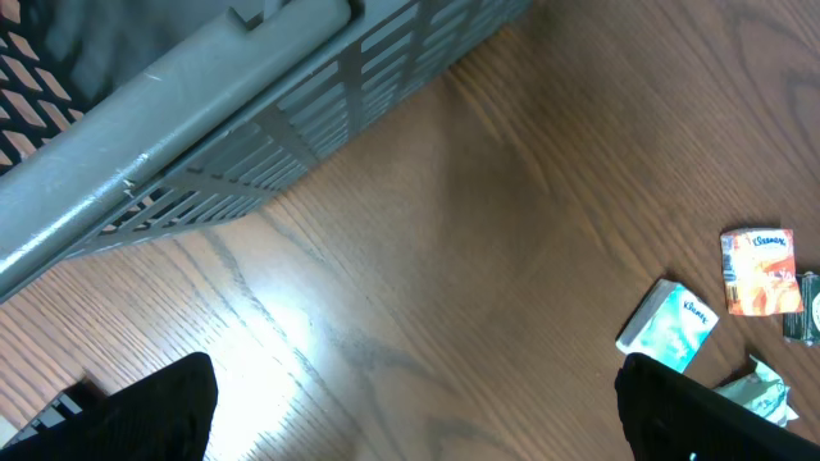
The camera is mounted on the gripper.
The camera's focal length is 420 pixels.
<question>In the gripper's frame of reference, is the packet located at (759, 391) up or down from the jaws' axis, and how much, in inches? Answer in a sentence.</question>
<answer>For the arm to point straight at the packet located at (759, 391), its up/down shift in the tool frame is 8.2 in down.</answer>
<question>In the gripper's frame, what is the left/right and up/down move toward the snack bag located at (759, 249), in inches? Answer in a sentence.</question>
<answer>The in-plane displacement from the gripper axis to the snack bag located at (759, 249) amounts to 11.7 in right and 3.8 in down.</answer>
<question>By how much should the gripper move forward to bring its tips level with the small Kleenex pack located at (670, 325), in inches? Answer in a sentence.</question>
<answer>The fingertips would draw level with the small Kleenex pack located at (670, 325) after a forward move of 8.1 in.</answer>
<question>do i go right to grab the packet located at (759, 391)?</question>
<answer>Yes</answer>
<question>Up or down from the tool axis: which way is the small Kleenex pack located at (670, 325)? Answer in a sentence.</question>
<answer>For pointing at the small Kleenex pack located at (670, 325), the required vertical shift in gripper coordinates is down.</answer>
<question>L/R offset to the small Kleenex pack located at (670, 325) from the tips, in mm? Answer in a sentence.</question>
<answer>Seen from the wrist camera, the small Kleenex pack located at (670, 325) is offset from the fingertips by 216 mm right.</answer>
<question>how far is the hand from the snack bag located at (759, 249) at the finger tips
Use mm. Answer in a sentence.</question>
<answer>The Euclidean distance from the gripper fingertips to the snack bag located at (759, 249) is 395 mm.</answer>
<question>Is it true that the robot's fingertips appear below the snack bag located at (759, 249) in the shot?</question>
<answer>Yes.</answer>
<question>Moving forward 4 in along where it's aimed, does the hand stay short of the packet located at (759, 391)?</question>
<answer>Yes</answer>
